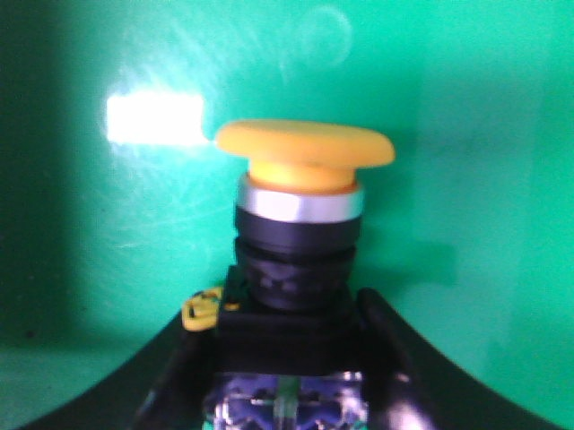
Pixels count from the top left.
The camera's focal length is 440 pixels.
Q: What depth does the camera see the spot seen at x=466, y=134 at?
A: Approx. 12.4 cm
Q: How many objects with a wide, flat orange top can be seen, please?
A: Just one.
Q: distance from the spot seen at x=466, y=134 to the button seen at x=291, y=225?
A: Approx. 6.5 cm
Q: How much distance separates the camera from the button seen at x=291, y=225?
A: Approx. 8.9 cm
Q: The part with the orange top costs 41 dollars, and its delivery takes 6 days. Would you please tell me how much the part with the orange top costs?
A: 41 dollars.
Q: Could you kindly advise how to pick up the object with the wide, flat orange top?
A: Grip it gently around its narrower body, and avoid pressing down on the wide top.
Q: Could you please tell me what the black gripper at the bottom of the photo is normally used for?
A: It is normally used for grasping and holding objects.
